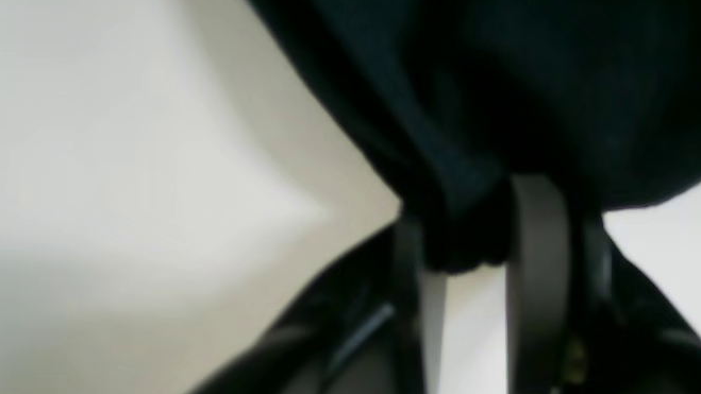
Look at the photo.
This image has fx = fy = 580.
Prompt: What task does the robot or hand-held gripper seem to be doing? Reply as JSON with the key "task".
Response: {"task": "handling a piece of cloth"}

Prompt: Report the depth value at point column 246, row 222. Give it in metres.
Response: ~0.153 m

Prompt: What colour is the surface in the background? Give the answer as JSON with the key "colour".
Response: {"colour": "white"}

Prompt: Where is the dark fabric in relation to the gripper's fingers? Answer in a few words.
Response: At the gripper's fingertips

